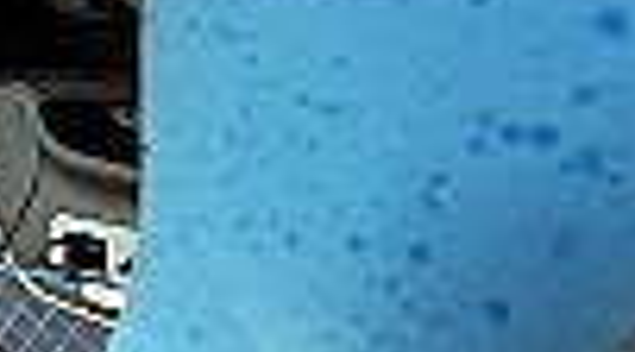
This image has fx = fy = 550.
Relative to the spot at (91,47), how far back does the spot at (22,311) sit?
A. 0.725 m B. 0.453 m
A

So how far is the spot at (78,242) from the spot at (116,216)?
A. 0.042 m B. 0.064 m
A

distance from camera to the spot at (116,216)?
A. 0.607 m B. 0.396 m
B

